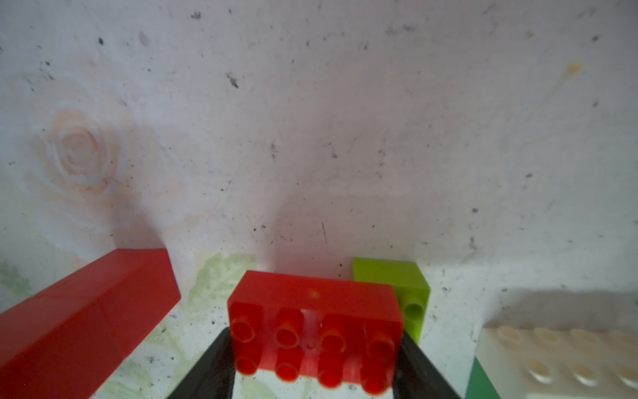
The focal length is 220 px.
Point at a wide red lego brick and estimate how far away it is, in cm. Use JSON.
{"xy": [322, 329], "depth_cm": 7.9}
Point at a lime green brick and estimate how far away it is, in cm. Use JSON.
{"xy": [395, 273], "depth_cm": 9.6}
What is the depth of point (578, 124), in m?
0.078
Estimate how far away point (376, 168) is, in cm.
8.9
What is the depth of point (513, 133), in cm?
8.1
